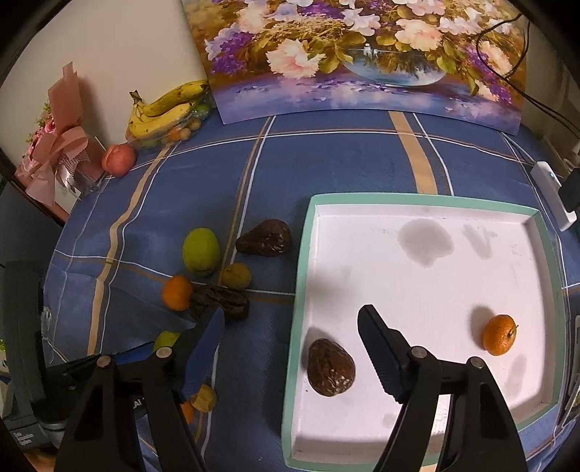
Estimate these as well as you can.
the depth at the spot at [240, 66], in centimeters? 25.8
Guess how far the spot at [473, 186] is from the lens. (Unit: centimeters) 18.8
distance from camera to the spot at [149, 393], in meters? 0.048
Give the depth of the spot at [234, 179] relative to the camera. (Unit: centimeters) 26.8
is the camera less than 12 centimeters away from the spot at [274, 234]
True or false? false
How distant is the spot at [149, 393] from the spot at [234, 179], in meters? 0.259
